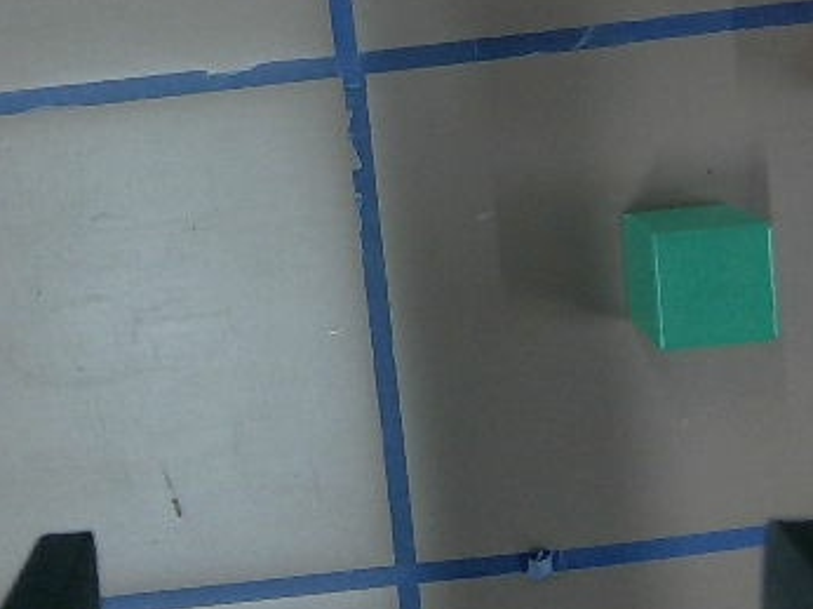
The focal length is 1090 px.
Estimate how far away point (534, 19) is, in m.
0.47
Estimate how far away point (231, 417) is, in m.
0.50
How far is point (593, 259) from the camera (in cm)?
48.9
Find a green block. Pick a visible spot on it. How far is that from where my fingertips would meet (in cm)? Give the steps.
Where the fingertips would meet: pixel (421, 549), depth ≈ 16.0 cm
Green block: pixel (699, 262), depth ≈ 44.0 cm
Ahead = object depth − fingertip depth = 44.0 − 16.0 = 28.0 cm
Right of the fingertips ≈ 13.3 cm
Down from the fingertips ≈ -1.4 cm
Distance = √(ahead² + right² + down²) = √(28.0² + 13.3² + (-1.4)²) = 31.0 cm
